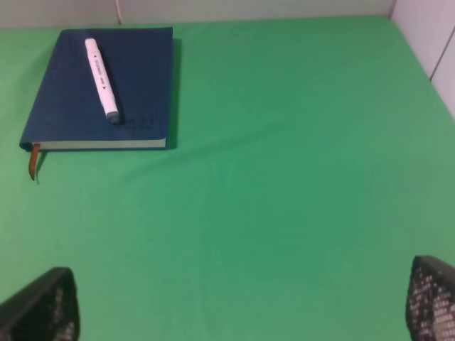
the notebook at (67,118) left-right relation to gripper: left
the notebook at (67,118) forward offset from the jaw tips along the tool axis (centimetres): 38.2
